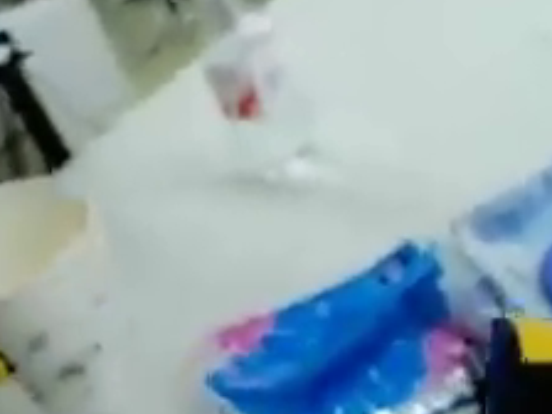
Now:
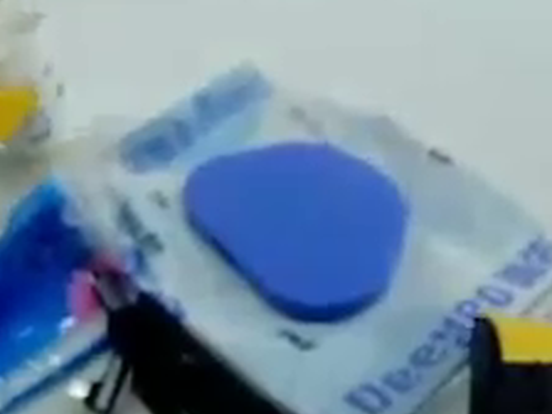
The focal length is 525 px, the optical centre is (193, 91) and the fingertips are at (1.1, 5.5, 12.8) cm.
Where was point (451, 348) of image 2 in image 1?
out of view
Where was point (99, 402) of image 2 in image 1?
out of view
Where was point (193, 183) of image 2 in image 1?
[549, 260]
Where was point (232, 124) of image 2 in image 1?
out of view
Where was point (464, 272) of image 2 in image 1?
out of view
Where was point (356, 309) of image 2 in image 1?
out of view
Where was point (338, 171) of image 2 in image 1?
out of view
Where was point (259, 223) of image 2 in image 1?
out of view
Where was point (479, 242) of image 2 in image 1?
out of view
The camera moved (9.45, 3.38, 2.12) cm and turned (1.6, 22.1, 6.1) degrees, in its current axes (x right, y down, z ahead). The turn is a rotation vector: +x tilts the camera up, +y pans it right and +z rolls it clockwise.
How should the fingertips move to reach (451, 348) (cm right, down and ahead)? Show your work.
In image 1: out of view, so can't triangulate
Depth ≈ 11.0 cm
Right of the camera ≈ 6.5 cm
Down from the camera ≈ 6.5 cm
Offset = (right, down, depth) - fingertips = (6.5, 6.5, 11.0) - (1.1, 5.5, 12.8) = (5.4, 1.0, -1.8) cm
Between the fingers? no
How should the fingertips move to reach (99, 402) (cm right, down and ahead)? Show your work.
In image 1: out of view, so can't triangulate
Depth ≈ 16.1 cm
Right of the camera ≈ -3.4 cm
Down from the camera ≈ 11.1 cm
Offset = (right, down, depth) - fingertips = (-3.4, 11.1, 16.1) - (1.1, 5.5, 12.8) = (-4.5, 5.6, 3.3) cm
Between the fingers? no
